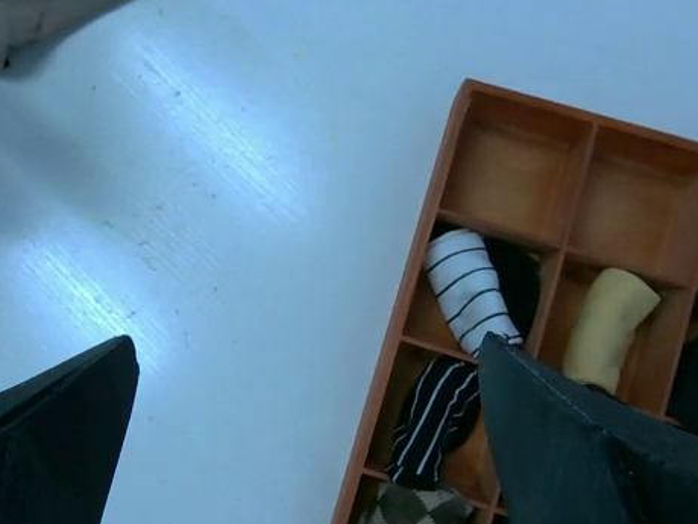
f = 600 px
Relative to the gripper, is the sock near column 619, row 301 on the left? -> No
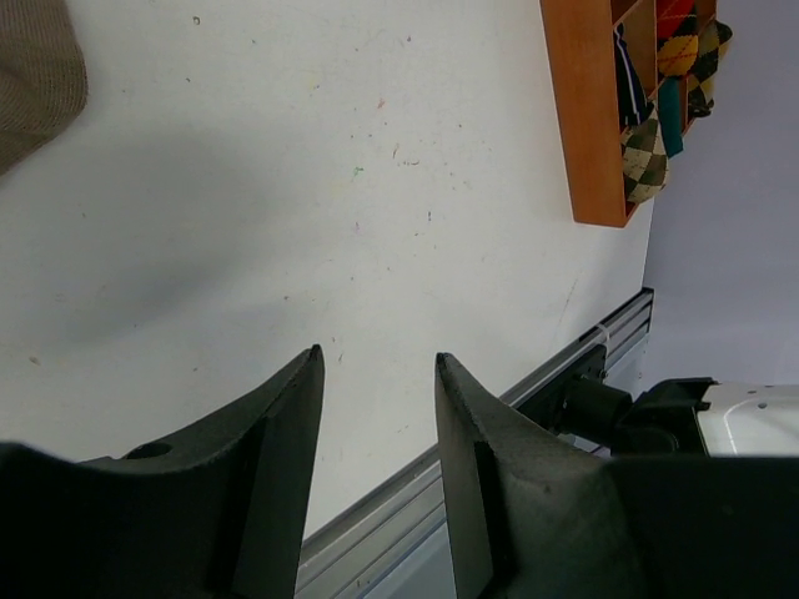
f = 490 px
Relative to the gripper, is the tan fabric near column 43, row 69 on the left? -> Yes
